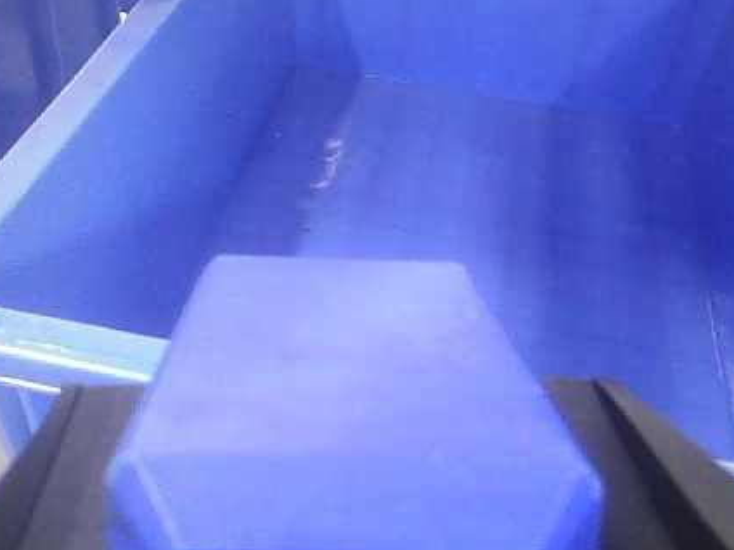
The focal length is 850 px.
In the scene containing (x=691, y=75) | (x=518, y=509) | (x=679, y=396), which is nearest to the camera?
(x=518, y=509)

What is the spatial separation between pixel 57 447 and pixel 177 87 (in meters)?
0.359

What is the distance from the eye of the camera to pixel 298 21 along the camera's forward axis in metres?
0.642

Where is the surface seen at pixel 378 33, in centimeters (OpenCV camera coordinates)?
(0.9, -18.5, 64.2)

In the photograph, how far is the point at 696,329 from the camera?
504 millimetres

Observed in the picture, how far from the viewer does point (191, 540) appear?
6.2 centimetres

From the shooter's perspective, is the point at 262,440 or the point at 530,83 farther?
the point at 530,83

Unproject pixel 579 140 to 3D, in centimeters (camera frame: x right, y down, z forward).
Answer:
(15.5, -9.8, 62.7)

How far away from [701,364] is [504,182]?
0.176 metres

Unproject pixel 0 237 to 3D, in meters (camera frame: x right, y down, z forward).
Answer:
(-0.126, -0.013, 0.291)

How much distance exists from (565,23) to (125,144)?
362 millimetres

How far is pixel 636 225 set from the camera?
0.566 metres

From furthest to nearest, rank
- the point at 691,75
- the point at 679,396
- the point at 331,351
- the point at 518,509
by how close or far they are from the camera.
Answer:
1. the point at 691,75
2. the point at 679,396
3. the point at 331,351
4. the point at 518,509

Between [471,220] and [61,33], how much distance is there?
0.304 meters

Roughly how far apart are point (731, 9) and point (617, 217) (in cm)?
16.1

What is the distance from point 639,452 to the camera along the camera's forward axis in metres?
0.097

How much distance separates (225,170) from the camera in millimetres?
532

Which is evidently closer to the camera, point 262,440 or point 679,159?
point 262,440

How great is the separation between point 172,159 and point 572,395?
1.175 ft

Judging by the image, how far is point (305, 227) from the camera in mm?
538

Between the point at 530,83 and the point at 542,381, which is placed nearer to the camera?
the point at 542,381

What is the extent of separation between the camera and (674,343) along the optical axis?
1.626ft

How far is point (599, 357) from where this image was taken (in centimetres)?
48.4
